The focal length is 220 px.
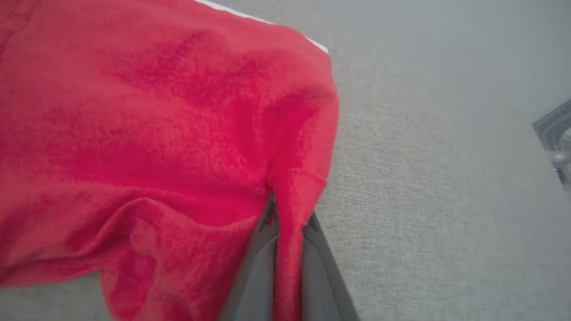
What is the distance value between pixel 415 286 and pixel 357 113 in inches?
4.31

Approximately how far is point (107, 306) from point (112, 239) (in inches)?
1.06

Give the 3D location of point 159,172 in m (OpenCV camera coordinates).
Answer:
(-0.059, -0.003, 0.103)

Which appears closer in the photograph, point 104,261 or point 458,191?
point 104,261

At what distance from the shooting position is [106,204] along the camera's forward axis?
0.303ft

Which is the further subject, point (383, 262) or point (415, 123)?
point (415, 123)

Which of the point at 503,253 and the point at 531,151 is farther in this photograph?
the point at 531,151

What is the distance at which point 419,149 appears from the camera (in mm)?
149

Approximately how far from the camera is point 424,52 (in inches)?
8.82

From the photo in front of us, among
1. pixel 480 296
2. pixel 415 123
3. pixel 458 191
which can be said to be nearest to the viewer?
pixel 480 296

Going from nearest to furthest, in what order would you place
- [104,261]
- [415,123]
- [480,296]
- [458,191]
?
[104,261] < [480,296] < [458,191] < [415,123]

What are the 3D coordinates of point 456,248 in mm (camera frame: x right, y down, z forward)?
(96, 39, 121)

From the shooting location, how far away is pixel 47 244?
8.2cm

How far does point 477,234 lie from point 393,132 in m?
0.081

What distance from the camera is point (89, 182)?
0.094 metres

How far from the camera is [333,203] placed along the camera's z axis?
11.9cm

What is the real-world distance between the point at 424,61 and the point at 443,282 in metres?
0.206

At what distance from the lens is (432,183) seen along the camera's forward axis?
0.138 metres

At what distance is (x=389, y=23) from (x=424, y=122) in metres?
0.157

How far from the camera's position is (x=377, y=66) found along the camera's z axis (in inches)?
7.40

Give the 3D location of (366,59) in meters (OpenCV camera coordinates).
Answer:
(0.071, -0.104, 0.190)

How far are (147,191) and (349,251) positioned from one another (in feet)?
0.326

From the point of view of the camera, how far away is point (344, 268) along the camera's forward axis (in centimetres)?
10.5
